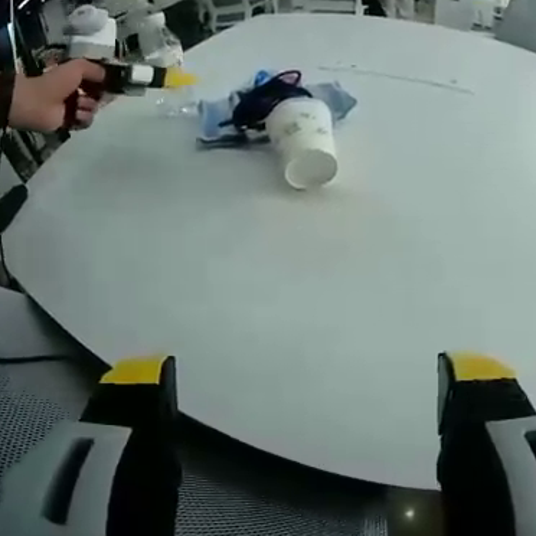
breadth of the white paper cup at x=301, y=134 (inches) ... 2.3
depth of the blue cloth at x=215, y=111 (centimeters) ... 40.0
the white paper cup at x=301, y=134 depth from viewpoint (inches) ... 10.9
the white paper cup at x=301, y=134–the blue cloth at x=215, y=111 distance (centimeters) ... 19.3
